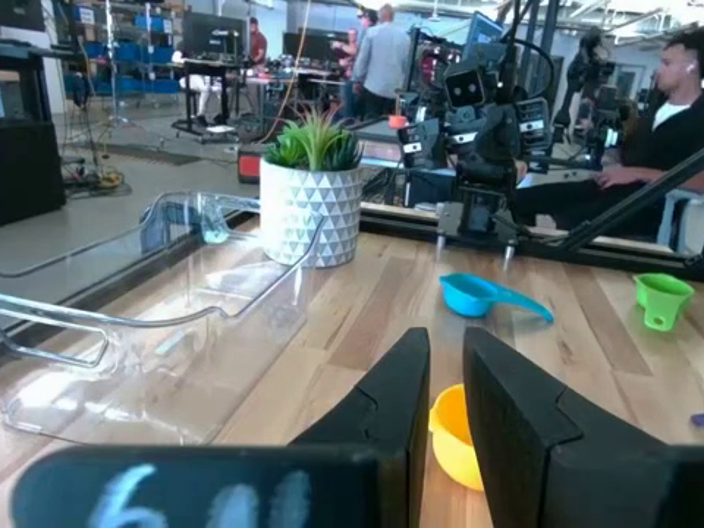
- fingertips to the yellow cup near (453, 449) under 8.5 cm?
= no
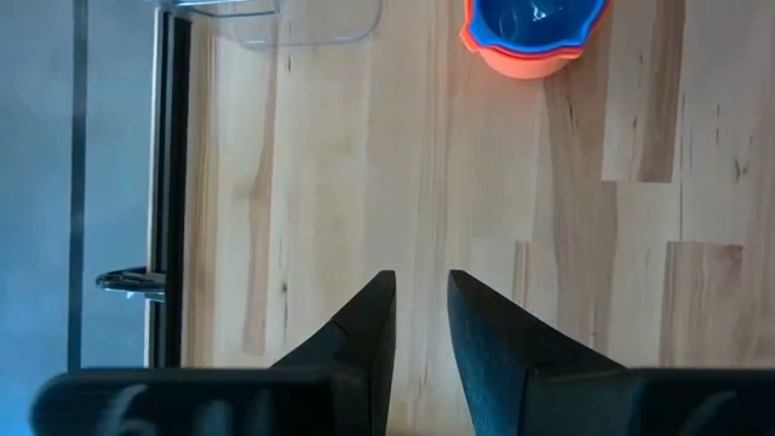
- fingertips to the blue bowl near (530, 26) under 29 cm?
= yes
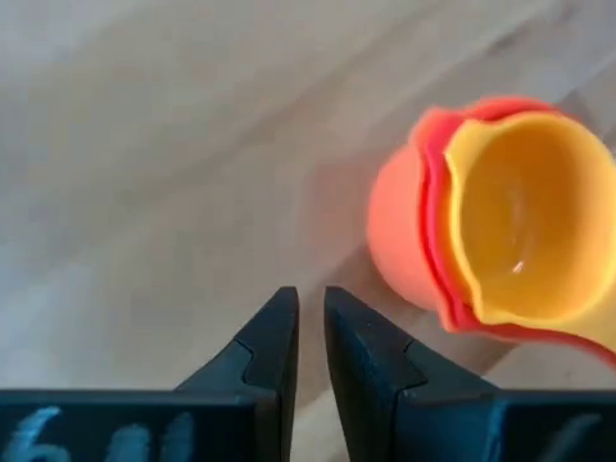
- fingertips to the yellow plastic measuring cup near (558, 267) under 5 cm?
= no
